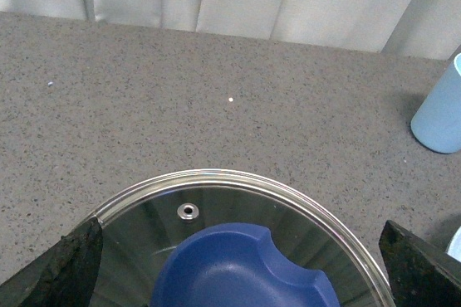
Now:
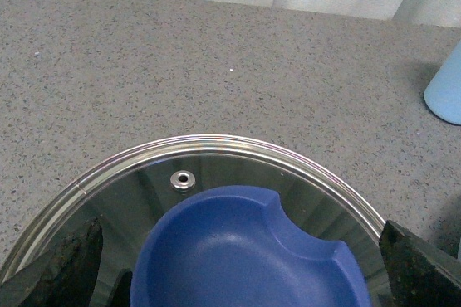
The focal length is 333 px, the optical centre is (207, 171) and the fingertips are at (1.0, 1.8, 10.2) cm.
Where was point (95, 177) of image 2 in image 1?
[110, 207]
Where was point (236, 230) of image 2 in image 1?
[234, 260]
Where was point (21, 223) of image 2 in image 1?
[35, 244]
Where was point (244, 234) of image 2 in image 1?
[240, 263]
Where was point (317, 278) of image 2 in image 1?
[301, 301]
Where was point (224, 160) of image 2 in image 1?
[224, 192]
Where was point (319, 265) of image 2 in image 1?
[302, 291]
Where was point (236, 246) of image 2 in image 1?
[234, 274]
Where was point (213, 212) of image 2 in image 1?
[215, 245]
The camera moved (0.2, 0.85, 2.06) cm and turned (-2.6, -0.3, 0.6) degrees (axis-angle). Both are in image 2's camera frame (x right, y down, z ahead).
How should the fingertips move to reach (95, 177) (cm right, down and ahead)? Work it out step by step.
Same point in image 1: (110, 207)
Lens distortion: small
Without the rotation = (110, 207) rotated by (2.6, 0.3, -0.6) degrees = (113, 193)
Parallax in x = 113 − 95 = 18 px
Pixels from centre = 113 − 207 = -94 px
Depth = (focal length × move right − pixels from centre × move ahead) ÷ parallax = (333 × 0.2 − (-94) × 2.06) ÷ 18 = (66.6 − (-193.64)) ÷ 18 = 260.24 ÷ 18 = 14.5 cm
Right of the camera = (x − centre x) × depth ÷ focal length = (95 − 207) × 14.5 ÷ 333 = -4.9 cm
Down from the camera = (y − centre y) × depth ÷ focal length = (177 − 171) × 14.5 ÷ 333 = 0.3 cm
Offset = (right, down, depth) − fingertips = (-4.9, 0.3, 14.5) − (1.0, 1.8, 10.2) = (-5.9, -1.5, 4.3) cm
If I closed now, would that point be between the fingertips? no
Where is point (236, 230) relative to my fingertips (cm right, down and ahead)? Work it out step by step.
Same point in image 1: (234, 260)
Lens distortion: small
Without the rotation = (234, 260) rotated by (2.6, 0.3, -0.6) degrees = (236, 244)
Parallax in y = 244 − 230 = 14 px
Pixels from centre = 244 − 171 = 73 px
Depth = (focal length × move down − pixels from centre × move ahead) ÷ parallax = (333 × 0.85 − 73 × 2.06) ÷ 14 = (283.05 − 150.38) ÷ 14 = 132.67 ÷ 14 = 9.5 cm
Right of the camera = (x − centre x) × depth ÷ focal length = (236 − 207) × 9.5 ÷ 333 = 0.8 cm
Down from the camera = (y − centre y) × depth ÷ focal length = (230 − 171) × 9.5 ÷ 333 = 1.7 cm
Offset = (right, down, depth) − fingertips = (0.8, 1.7, 9.5) − (1.0, 1.8, 10.2) = (-0.2, -0.1, -0.7) cm
If I closed now, would that point be between the fingertips? yes
